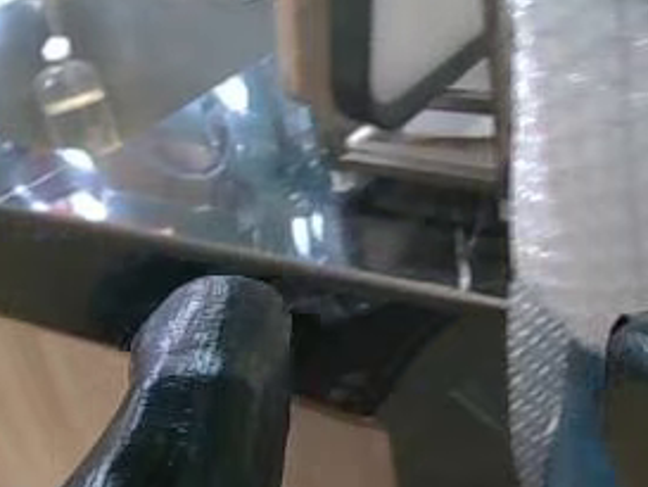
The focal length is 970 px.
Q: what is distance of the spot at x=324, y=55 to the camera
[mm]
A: approx. 374 mm
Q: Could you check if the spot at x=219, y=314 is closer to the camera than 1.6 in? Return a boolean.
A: false
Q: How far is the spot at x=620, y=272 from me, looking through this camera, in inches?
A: approx. 9.4 in
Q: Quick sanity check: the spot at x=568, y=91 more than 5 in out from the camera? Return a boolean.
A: true
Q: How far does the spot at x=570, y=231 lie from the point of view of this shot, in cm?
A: approx. 24.2 cm
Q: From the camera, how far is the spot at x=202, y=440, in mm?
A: approx. 70 mm
